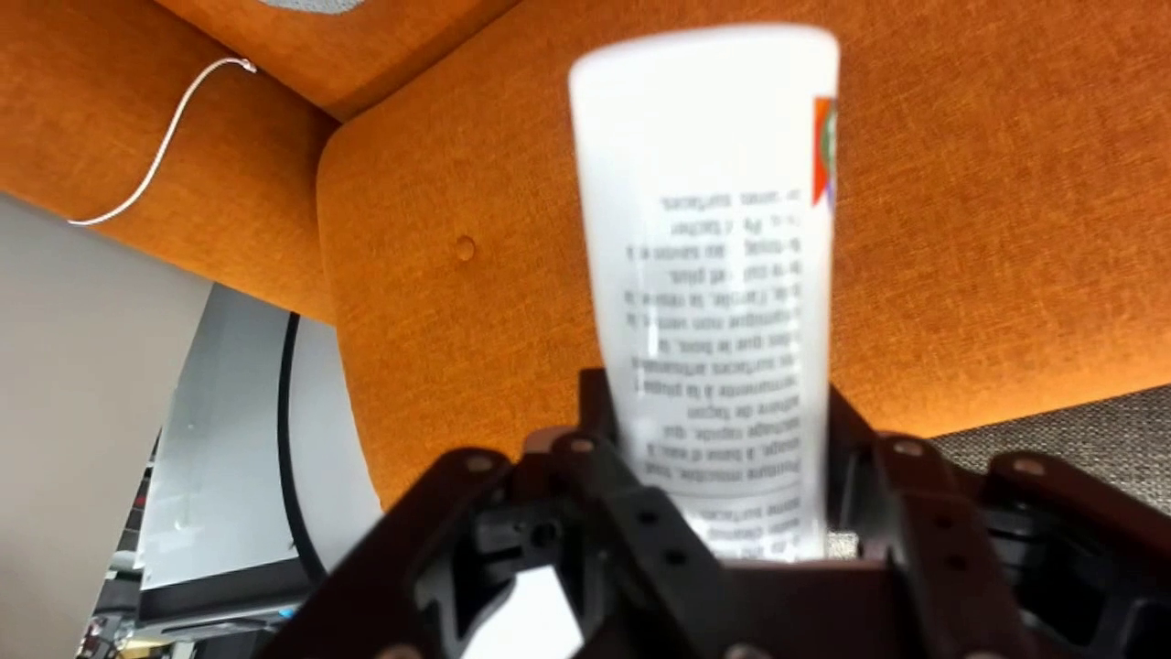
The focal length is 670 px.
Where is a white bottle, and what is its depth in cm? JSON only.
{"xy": [705, 129], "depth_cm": 11.1}
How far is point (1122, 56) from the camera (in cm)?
40.4
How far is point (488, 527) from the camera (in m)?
0.111
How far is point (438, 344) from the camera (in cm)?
66.8
